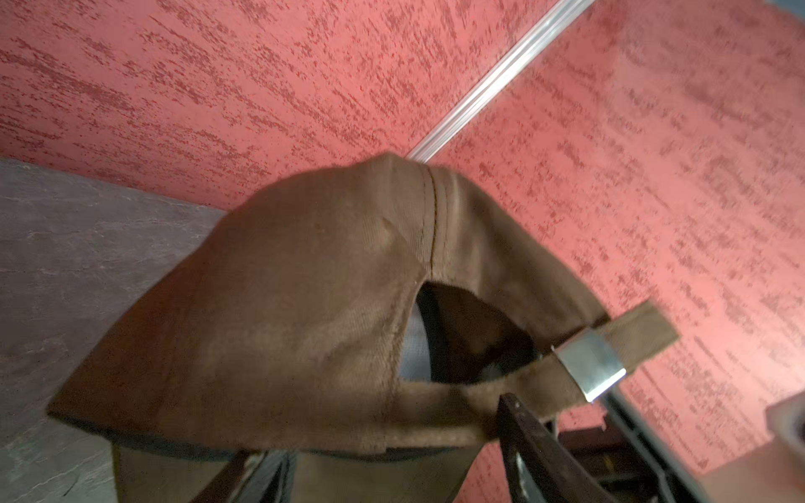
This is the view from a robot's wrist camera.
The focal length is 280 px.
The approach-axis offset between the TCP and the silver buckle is 1.5 cm.
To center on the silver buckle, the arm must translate right.
